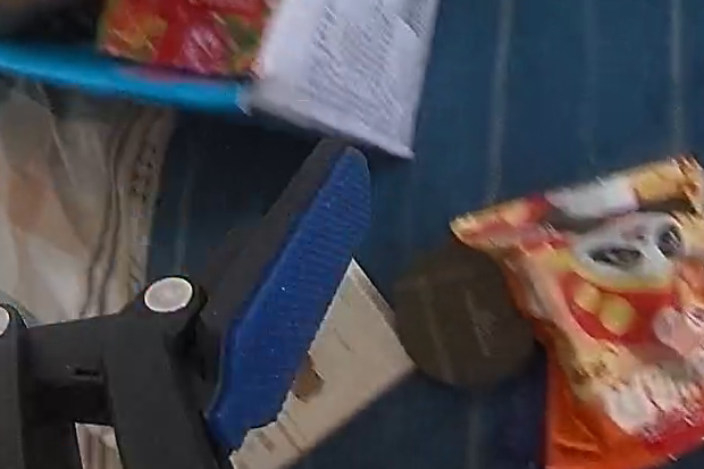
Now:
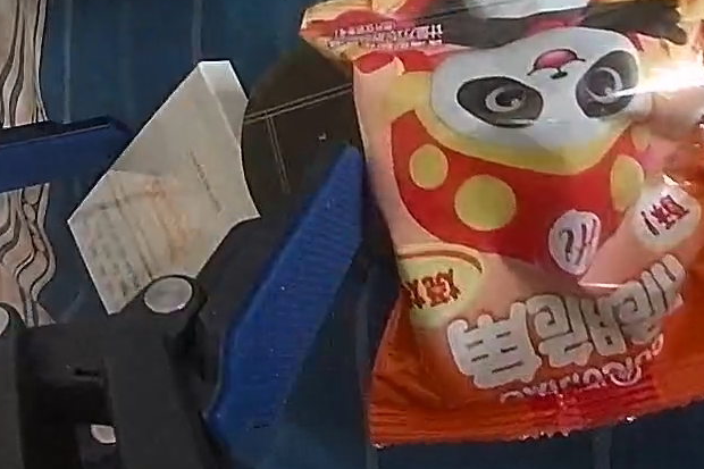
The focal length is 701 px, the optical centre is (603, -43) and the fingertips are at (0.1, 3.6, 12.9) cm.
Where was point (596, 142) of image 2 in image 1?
[670, 272]
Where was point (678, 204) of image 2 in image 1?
out of view
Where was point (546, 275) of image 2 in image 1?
[654, 352]
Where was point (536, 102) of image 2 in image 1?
[635, 253]
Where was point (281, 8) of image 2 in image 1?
[404, 224]
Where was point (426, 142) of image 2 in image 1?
[584, 284]
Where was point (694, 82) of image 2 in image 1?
out of view
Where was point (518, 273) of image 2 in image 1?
[636, 354]
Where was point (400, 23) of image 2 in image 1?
[524, 224]
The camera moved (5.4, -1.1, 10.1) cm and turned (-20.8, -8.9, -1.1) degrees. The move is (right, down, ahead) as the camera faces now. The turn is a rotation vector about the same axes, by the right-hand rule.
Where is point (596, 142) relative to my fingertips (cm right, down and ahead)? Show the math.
In image 1: (670, 272)
Lens distortion: large, but it has little effect on this depth
Corrected for the turn = (670, 272) rotated by (20.8, 8.9, 1.1) degrees = (769, 4)
Parallax in x = 769 - 596 = 173 px
Pixels from centre = 769 - 603 = 166 px
Depth = (focal length * move right - pixels from centre * move ahead) / parallax = (701 * 5.4 - 166 * 10.1) / 173 = (3785.4 - 1676.6) / 173 = 2108.8 / 173 = 12.2 cm
Right of the camera = (x - centre x) * depth / focal length = (596 - 603) * 12.2 / 701 = -0.1 cm
Down from the camera = (y - centre y) * depth / focal length = (142 - (-43)) * 12.2 / 701 = 3.2 cm
From the fingertips = (right, down, depth) - fingertips = (-0.1, 3.2, 12.2) - (0.1, 3.6, 12.9) = (-0.2, -0.4, -0.7) cm
Would closing now pinch that exact spot? yes
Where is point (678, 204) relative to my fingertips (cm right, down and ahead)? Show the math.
In image 1: out of view, so can't triangulate
Depth by eye: about 12.7 cm
Right of the camera: about 1.4 cm
Down from the camera: about 4.7 cm
From the fingertips = (right, down, depth) - fingertips = (1.4, 4.7, 12.7) - (0.1, 3.6, 12.9) = (1.3, 1.1, -0.2) cm
Would closing now pinch that exact spot? yes
